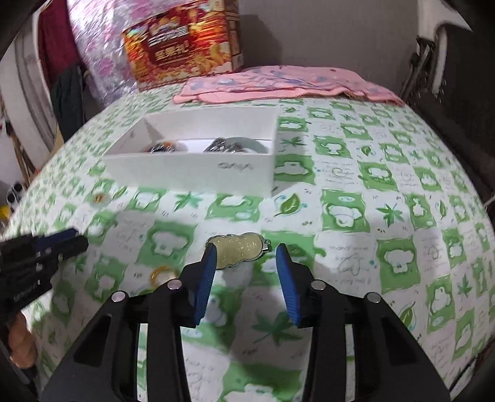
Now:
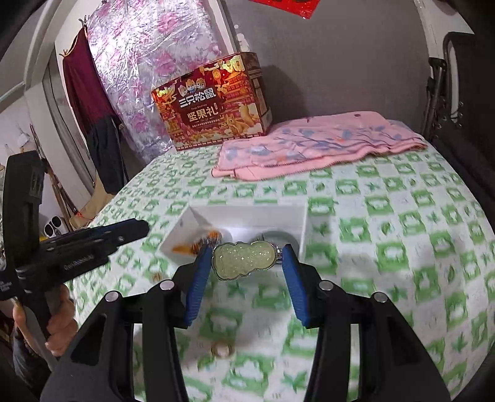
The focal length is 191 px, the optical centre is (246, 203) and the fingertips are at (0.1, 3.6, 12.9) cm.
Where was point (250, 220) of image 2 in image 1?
[210, 131]
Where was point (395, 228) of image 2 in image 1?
[376, 152]
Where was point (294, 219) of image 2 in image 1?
[262, 125]
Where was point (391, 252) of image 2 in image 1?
[376, 171]
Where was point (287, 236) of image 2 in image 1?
[253, 142]
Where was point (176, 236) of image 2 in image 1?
[125, 148]
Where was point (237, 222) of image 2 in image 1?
[196, 134]
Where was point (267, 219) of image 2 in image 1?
[230, 128]
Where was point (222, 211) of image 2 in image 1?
[178, 120]
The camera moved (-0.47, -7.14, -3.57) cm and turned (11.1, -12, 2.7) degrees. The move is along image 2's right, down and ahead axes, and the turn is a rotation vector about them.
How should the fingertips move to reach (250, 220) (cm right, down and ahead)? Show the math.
Same point in image 1: (210, 131)
Lens distortion: too large to triangulate
Depth ≈ 27.4 cm
Right of the camera = (x - centre x) * depth / focal length = (250 - 246) * 27.4 / 191 = 0.6 cm
Down from the camera = (y - centre y) * depth / focal length = (220 - 203) * 27.4 / 191 = 2.4 cm
Offset = (right, down, depth) - fingertips = (0.6, 2.4, 27.4) - (0.1, 3.6, 12.9) = (0.5, -1.2, 14.5) cm
Between the fingers? no
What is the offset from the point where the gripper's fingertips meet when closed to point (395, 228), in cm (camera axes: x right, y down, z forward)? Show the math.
Same point in image 1: (376, 152)
Lens distortion: too large to triangulate
Depth ≈ 19.9 cm
Right of the camera ≈ 20.2 cm
Down from the camera ≈ 3.5 cm
Offset = (right, down, depth) - fingertips = (20.2, 3.5, 19.9) - (0.1, 3.6, 12.9) = (20.1, -0.1, 7.0) cm
Between the fingers? no
